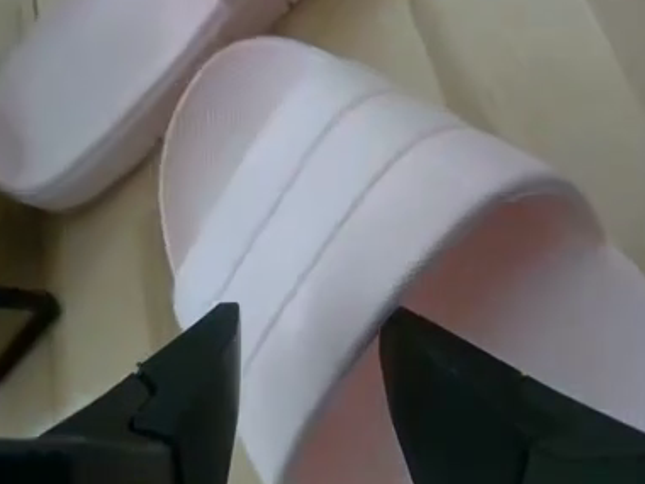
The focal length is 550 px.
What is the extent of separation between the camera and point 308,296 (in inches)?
4.44

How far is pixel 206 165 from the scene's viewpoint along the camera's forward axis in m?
0.15

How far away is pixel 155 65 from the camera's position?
0.20 metres

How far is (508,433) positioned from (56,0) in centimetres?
24.9

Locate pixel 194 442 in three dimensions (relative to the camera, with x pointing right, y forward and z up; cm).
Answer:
(-1.6, 6.5, -2.4)

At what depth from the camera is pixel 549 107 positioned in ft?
0.55

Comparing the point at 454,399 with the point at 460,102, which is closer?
the point at 454,399

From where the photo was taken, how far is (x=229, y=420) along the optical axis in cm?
8.9

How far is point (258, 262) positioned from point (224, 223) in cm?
1.7

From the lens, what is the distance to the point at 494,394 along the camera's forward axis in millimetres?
71

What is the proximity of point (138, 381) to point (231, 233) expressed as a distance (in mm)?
64

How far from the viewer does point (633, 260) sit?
0.15 meters

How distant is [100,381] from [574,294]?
173mm

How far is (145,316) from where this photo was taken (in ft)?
0.69

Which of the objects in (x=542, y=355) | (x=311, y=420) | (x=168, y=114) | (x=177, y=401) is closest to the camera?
(x=177, y=401)

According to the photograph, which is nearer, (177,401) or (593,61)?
(177,401)

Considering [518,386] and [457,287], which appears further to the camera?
[457,287]

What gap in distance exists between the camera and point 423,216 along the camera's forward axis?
0.11m

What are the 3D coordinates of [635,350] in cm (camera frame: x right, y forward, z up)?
(7.5, 14.2, -2.6)

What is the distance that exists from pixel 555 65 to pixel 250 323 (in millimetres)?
119

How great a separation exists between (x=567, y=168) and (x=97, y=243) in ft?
0.58

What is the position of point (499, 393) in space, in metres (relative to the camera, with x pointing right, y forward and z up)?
(0.022, 0.072, -0.019)

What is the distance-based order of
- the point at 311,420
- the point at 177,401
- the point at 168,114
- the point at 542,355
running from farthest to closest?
the point at 168,114 > the point at 542,355 > the point at 311,420 > the point at 177,401
